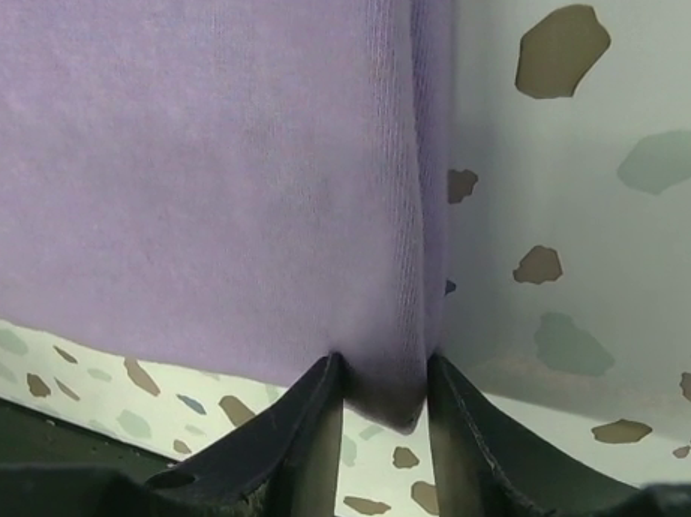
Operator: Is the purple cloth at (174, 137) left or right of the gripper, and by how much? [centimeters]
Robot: 4.4 centimeters to the left
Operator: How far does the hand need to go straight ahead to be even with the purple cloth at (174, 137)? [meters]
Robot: 0.024 meters
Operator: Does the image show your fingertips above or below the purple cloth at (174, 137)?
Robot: below
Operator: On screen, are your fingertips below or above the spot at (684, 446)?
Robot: above
